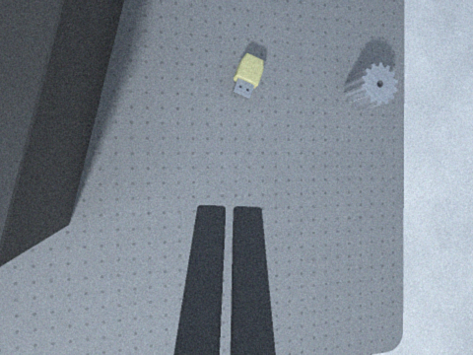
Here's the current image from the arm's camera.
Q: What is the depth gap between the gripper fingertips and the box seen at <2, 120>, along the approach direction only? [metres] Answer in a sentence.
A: Moving straight along its axis, the tool tip reaches the level of the box seen at <2, 120> after 0.026 m.
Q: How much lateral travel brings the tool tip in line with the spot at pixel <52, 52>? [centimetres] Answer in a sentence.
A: Centering the tool tip on the spot at pixel <52, 52> calls for a sideways translation of 6.9 cm to the left.
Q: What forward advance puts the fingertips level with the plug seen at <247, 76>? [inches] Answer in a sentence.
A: Only counting the approach direction, the plug seen at <247, 76> is forward of the fingertip plane by 5.7 in.
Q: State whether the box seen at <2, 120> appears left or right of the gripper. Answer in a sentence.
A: From the hand's current position, the box seen at <2, 120> is to the left.
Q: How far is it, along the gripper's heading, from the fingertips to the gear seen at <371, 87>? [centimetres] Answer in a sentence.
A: The gripper's remaining advance to be level with the gear seen at <371, 87> is 15.1 cm.
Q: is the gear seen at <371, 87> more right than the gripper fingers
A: Yes
